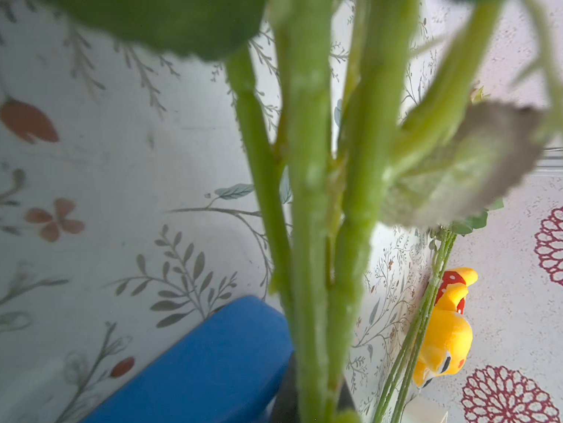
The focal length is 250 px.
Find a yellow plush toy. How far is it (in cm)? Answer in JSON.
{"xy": [448, 336], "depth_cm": 37.4}
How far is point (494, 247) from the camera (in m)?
0.60
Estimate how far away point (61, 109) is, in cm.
6.8
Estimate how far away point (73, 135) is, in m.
0.07
